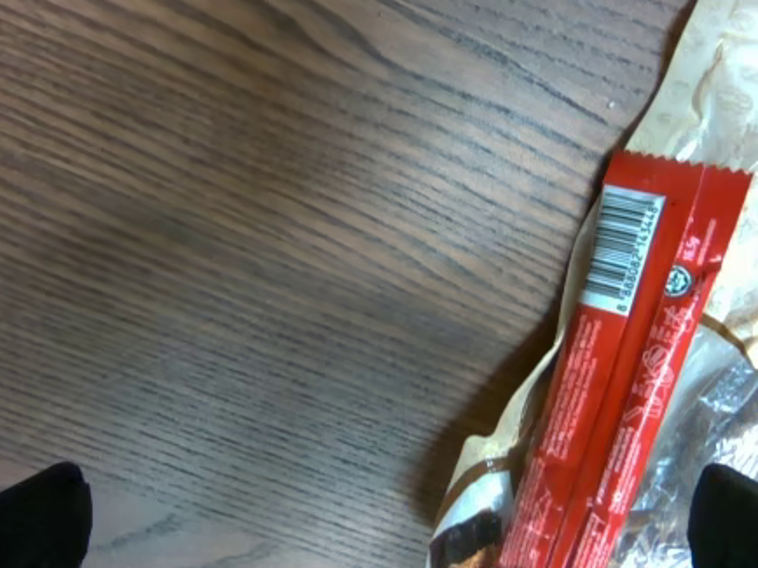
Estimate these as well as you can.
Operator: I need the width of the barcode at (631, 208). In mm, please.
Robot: 13 mm.
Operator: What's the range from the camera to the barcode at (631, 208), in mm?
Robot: 149 mm.
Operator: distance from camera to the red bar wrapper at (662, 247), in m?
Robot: 0.145 m.
